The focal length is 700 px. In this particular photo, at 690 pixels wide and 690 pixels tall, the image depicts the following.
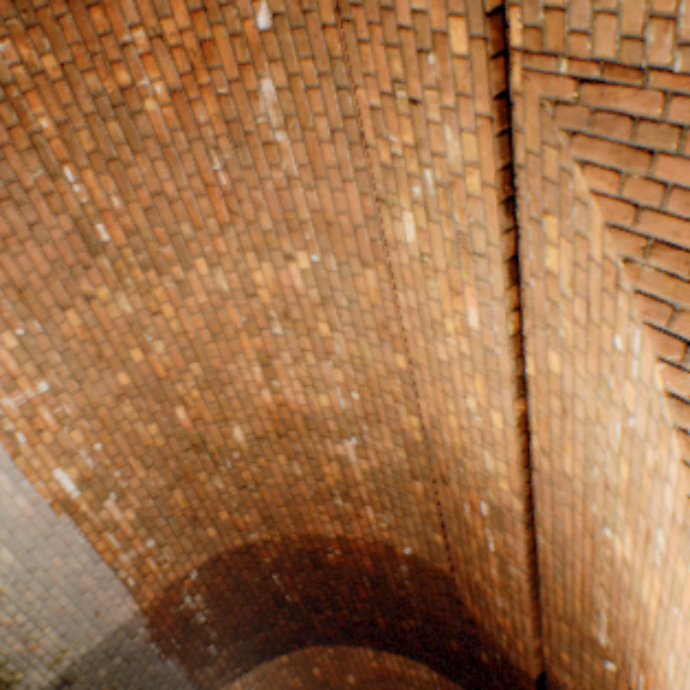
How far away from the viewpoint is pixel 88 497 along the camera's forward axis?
573cm

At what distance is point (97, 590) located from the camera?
20.7 feet

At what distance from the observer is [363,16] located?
303 cm

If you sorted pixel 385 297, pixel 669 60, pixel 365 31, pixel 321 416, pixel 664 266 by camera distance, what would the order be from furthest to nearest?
1. pixel 321 416
2. pixel 385 297
3. pixel 365 31
4. pixel 664 266
5. pixel 669 60

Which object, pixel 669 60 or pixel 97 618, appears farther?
pixel 97 618

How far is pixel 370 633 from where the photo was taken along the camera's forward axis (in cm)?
848

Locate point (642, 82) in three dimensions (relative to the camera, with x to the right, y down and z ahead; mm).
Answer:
(910, -832, 2435)

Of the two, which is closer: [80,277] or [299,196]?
[299,196]

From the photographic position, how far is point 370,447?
5851 millimetres

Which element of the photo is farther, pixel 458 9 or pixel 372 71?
pixel 372 71

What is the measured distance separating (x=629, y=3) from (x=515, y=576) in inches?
159

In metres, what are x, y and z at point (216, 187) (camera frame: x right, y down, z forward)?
(-0.83, -0.99, 4.33)

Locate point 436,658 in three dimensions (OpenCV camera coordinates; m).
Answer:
(0.96, 3.58, 8.38)

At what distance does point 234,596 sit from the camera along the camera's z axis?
7.53m

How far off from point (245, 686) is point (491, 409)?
620 centimetres

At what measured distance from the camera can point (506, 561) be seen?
528 centimetres

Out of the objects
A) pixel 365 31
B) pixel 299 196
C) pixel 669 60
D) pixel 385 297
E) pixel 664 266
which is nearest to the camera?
pixel 669 60

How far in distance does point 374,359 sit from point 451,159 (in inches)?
82.1

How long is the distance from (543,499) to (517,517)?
27 cm

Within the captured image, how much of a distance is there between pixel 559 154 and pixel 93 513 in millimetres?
4781

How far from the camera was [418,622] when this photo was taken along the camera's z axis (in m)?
7.92

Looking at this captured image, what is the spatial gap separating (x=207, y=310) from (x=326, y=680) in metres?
6.33

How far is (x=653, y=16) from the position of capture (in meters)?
2.29
